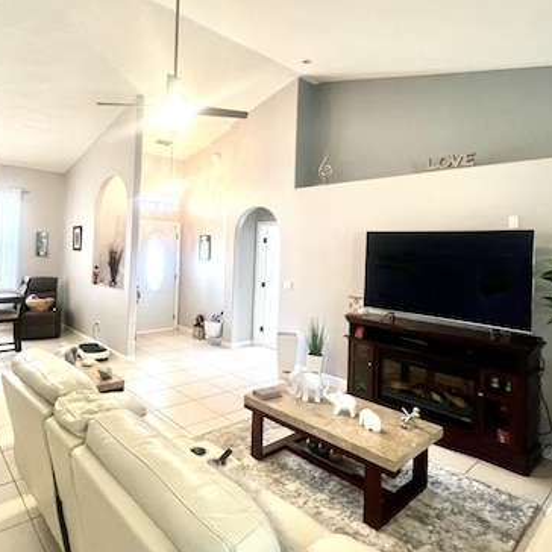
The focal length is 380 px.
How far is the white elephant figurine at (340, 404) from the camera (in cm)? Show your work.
Endpoints: (324, 397), (355, 397)
True span ≈ 19.9 cm
Span in pixels = 355 - 324 = 31 px
Distance = focal length × true span / span in pixels = 380 × 19.9 / 31 = 243.9 cm
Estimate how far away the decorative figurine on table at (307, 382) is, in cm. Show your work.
Endpoints: (287, 384), (326, 384)
True span ≈ 28.1 cm
Span in pixels = 326 - 287 = 39 px
Distance = focal length × true span / span in pixels = 380 × 28.1 / 39 = 273.8 cm
